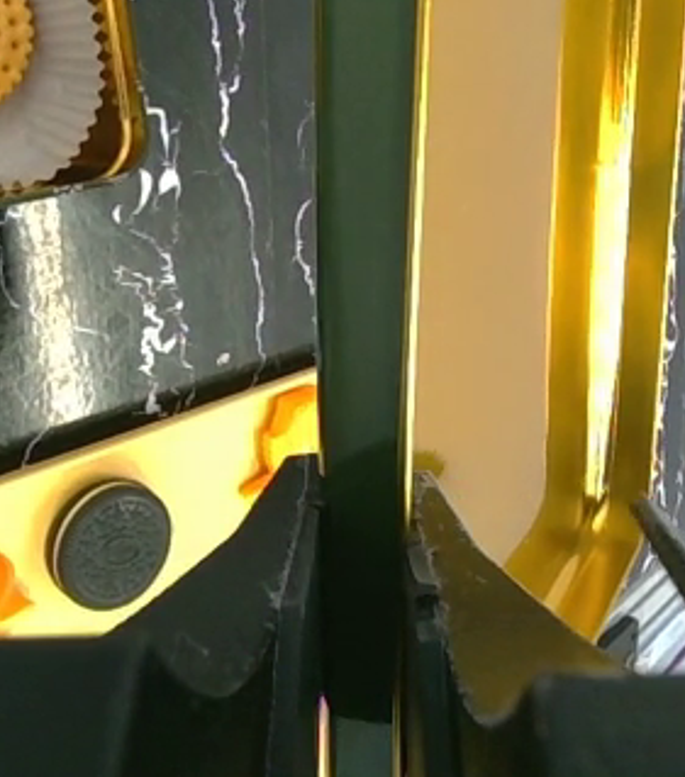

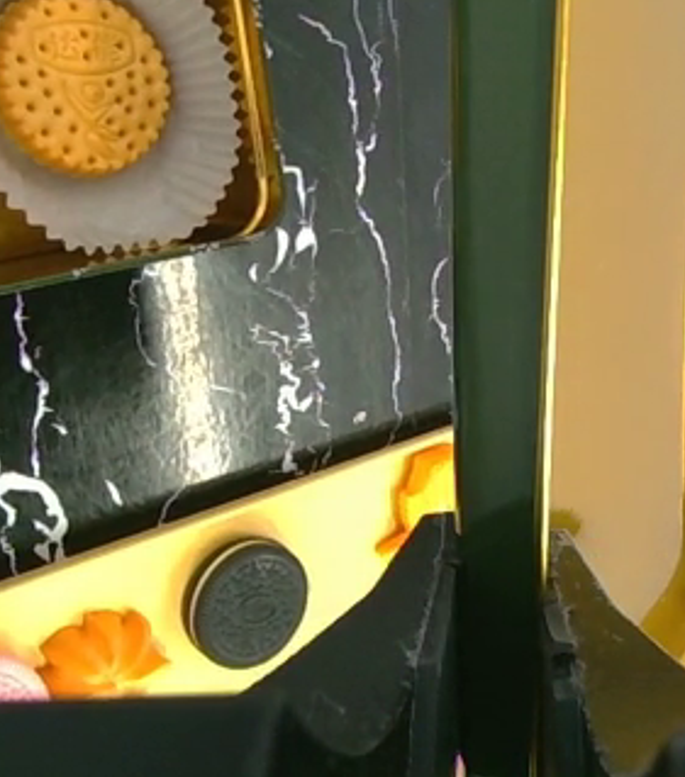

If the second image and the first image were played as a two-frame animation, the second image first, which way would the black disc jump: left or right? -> Left
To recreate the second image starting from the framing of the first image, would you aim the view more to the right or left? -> Left
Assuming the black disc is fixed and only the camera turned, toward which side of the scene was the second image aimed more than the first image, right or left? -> Left
